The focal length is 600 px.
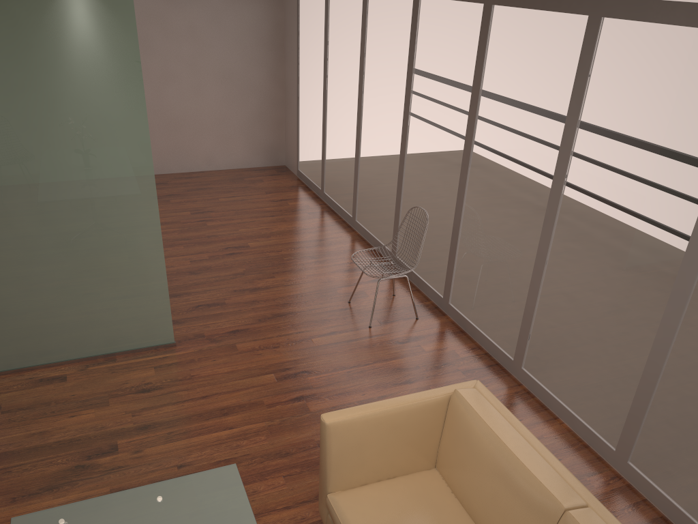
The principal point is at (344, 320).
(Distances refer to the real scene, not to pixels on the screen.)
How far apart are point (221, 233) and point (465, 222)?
2.98m

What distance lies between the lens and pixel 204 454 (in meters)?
3.62

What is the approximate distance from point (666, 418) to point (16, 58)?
4.10m

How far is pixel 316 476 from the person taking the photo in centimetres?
351

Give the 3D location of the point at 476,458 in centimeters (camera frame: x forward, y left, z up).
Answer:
(269, -59, -62)

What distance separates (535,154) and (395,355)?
176cm

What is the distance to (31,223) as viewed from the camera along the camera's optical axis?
3.83m

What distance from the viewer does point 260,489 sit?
3401 mm

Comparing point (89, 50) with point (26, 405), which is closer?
point (89, 50)

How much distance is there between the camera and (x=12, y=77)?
3.42 meters

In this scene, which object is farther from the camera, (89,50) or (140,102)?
(140,102)

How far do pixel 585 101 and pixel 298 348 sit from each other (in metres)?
2.59

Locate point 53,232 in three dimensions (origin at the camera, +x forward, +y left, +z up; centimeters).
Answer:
(390, 189, 57)

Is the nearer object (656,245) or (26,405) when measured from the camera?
(656,245)

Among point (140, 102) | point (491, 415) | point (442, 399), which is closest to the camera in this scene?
point (491, 415)

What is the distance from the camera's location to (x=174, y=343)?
4625mm

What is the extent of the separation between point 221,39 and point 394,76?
3.47 m

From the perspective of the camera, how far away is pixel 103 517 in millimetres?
2486

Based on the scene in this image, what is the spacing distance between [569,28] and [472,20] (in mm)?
1011

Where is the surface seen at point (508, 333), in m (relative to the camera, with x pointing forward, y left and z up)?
(4.44, -1.21, -0.10)

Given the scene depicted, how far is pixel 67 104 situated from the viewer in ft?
11.8

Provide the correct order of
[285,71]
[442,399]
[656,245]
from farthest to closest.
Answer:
[285,71] → [656,245] → [442,399]

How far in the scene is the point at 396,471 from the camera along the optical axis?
2.97 metres
